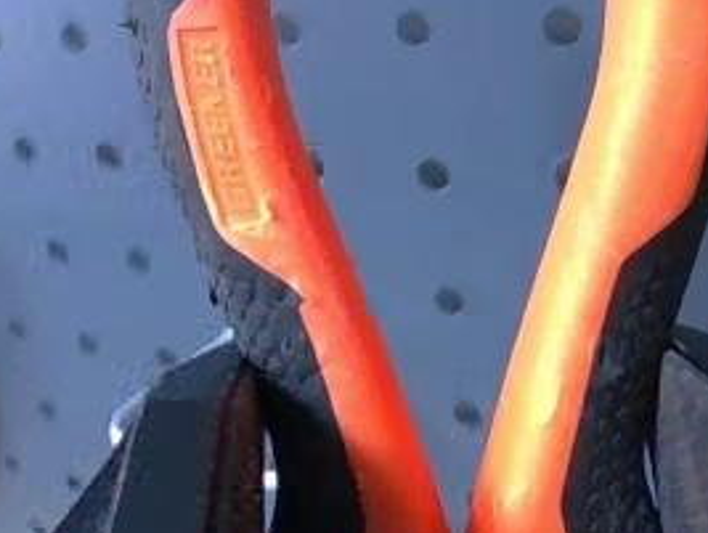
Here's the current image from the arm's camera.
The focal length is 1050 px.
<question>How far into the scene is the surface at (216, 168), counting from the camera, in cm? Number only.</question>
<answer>8.6</answer>
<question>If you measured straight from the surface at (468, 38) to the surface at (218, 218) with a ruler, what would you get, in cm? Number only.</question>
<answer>8.9</answer>
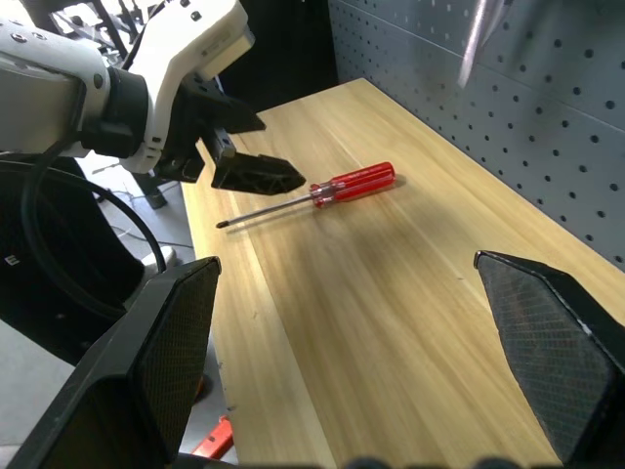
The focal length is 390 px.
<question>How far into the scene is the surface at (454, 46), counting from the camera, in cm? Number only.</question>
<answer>34.5</answer>
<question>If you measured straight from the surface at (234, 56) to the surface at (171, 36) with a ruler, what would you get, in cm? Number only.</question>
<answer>3.5</answer>
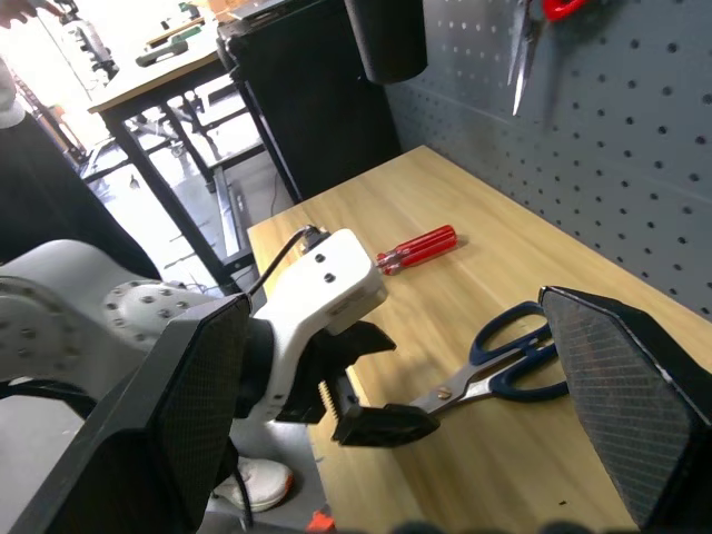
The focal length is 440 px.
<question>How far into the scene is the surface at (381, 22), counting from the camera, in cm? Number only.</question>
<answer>36.7</answer>
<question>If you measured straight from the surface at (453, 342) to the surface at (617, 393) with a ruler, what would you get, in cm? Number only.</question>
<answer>29.0</answer>
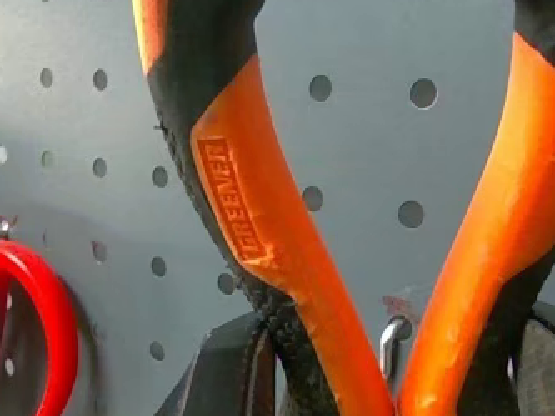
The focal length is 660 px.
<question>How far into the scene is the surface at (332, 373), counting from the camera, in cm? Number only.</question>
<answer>7.9</answer>
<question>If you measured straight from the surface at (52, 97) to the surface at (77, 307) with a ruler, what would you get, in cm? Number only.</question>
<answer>6.3</answer>
